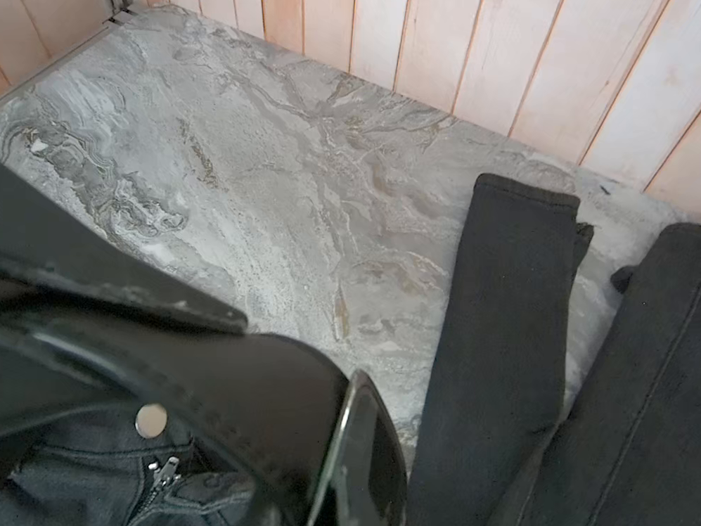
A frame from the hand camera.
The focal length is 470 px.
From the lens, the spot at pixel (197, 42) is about 65.3 cm away.
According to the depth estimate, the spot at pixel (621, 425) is 35.8 cm from the camera.
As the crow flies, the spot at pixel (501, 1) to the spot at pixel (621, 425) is 36.2 cm.
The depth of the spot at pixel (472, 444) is 36.0 cm.
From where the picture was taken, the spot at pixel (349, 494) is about 8.2 cm away.
